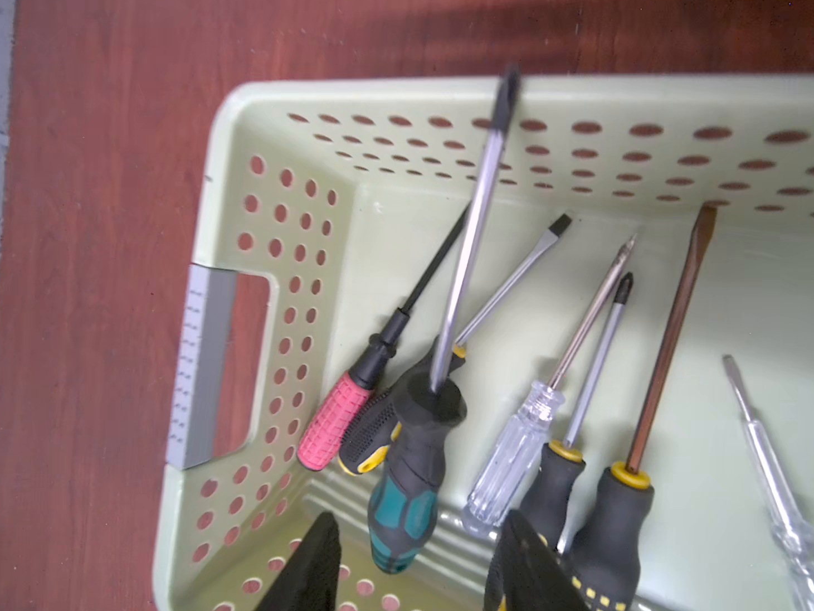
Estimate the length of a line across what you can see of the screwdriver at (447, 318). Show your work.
Actual size ≈ 19.4 cm
Opposite edges: (391, 573), (501, 79)
Apparent size = sqrt((501 - 391)^2 + (573 - 79)^2) = 506 px
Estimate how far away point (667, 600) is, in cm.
15.6
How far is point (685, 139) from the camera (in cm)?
9.8
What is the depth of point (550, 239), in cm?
16.6
